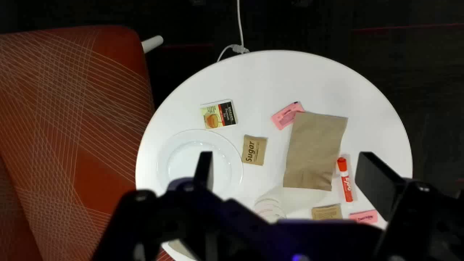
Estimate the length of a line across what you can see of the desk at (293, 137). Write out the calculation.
Physical size: about 54.5 cm
Endpoints: (160, 105), (412, 167)
Size in the image = sqrt((412 - 160)^2 + (167 - 105)^2) = 260 px
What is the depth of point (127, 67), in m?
0.81
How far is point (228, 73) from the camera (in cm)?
50.8
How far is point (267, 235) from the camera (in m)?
0.08
